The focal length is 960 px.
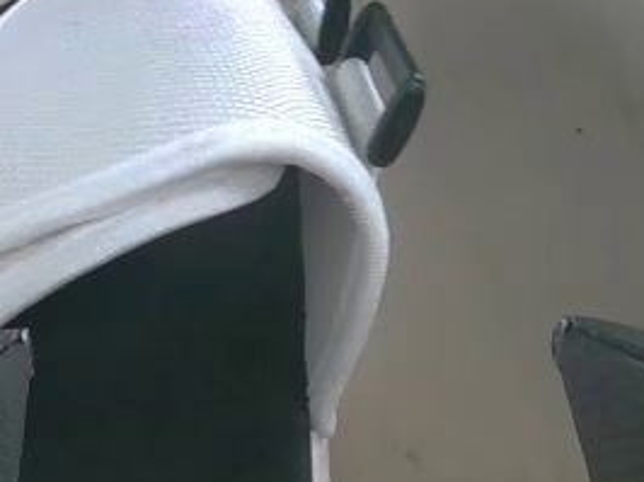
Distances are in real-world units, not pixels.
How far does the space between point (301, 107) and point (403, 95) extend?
0.65 inches

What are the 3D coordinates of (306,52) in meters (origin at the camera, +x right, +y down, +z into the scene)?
(-0.003, -0.034, 0.177)

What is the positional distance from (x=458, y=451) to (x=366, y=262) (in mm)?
52

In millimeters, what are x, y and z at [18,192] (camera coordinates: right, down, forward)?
(-47, -8, 146)

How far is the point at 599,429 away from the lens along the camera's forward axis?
0.10 metres

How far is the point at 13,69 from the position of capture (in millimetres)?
176

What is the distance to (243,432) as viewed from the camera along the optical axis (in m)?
0.17

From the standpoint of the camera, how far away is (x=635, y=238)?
234 mm

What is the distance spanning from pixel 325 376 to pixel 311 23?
69 millimetres

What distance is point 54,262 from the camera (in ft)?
0.46

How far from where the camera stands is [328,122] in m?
0.15

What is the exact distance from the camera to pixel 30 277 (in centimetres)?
14.0

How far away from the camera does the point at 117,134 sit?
0.15 meters

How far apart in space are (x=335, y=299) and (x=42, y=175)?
5.2cm

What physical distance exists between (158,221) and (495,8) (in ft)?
0.63

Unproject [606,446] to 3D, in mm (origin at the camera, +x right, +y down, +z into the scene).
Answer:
(28, 20, 95)

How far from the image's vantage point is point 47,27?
0.18 meters
